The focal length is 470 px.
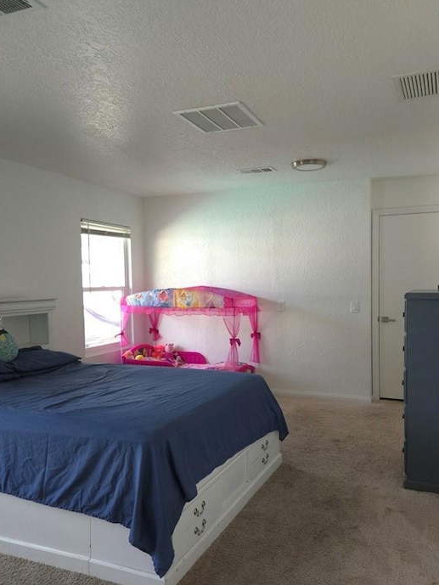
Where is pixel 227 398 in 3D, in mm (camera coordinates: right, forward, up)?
(55, 2969, -668)

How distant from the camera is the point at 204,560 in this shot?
2385 millimetres

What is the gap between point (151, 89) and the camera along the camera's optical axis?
2758 mm

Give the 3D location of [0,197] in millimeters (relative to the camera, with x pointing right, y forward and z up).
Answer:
(-1919, 4250, 833)

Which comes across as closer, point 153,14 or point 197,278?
point 153,14

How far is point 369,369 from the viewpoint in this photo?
5.20 m

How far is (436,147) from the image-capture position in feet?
12.9

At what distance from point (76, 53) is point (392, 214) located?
3.81m

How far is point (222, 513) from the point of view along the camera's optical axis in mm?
2687

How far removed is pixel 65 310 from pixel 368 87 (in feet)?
11.7

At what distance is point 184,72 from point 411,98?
1.38 meters

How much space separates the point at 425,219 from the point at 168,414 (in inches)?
149

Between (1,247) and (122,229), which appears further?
(122,229)

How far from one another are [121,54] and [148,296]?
3.58 m

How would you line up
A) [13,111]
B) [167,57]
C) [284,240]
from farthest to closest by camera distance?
[284,240]
[13,111]
[167,57]

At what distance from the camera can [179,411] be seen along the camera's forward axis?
8.43 feet

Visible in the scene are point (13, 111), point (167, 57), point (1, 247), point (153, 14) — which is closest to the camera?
point (153, 14)

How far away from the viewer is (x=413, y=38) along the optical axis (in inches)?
85.6

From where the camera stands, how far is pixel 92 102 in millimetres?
2958

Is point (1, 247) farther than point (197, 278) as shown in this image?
No

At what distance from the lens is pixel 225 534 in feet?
8.58

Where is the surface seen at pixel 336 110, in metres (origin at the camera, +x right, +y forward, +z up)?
(0.77, 3.09, 1.18)

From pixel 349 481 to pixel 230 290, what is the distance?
2.78 m
